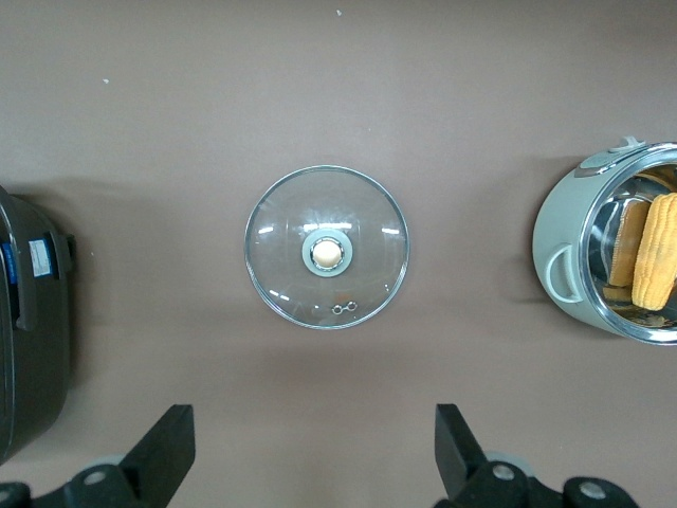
Question: Looking at this photo, what's the depth of the spot at (219, 89)? (Unit: inches)
Answer: 22.6in

Question: Give me the depth of the spot at (266, 276). (Unit: inches)
Answer: 23.8in

Question: The spot at (501, 364) is how far from the camera? (Unit: inches)
Answer: 24.7in

